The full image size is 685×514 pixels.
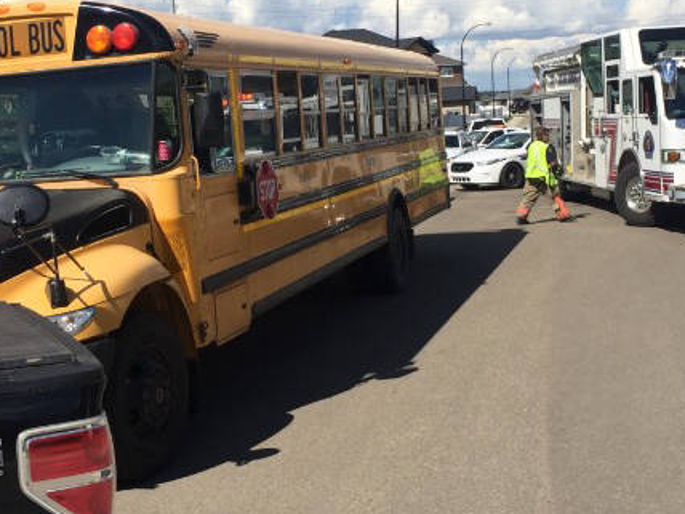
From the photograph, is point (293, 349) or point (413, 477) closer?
point (413, 477)

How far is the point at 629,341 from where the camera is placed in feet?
27.9

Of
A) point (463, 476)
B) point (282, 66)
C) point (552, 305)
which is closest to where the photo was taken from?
point (463, 476)

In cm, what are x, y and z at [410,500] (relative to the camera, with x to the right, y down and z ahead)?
(32, 116, 510)

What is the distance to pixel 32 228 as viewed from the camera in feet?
16.9

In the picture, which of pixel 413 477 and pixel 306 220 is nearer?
pixel 413 477

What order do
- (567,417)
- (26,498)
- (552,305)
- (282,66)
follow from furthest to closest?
(552,305) → (282,66) → (567,417) → (26,498)

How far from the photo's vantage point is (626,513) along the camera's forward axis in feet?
16.0

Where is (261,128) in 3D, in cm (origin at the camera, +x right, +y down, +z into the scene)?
(-57, -91, 746)

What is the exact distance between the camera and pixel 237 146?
22.9 feet

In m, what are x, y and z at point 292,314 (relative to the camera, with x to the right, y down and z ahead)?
(-0.51, 0.58, 10.63)

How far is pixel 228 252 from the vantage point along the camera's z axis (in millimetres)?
6693

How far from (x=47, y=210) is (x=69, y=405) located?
2.62m

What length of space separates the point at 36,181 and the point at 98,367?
3.56 m

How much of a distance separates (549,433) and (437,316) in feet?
13.1

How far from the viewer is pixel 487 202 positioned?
22.8m

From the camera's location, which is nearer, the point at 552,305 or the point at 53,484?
the point at 53,484

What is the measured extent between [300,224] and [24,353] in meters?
5.51

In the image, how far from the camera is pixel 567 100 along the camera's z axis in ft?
66.8

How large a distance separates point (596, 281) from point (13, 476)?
9863mm

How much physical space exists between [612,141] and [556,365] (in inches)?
419

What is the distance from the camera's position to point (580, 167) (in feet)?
64.9

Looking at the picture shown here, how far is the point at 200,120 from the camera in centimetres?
597
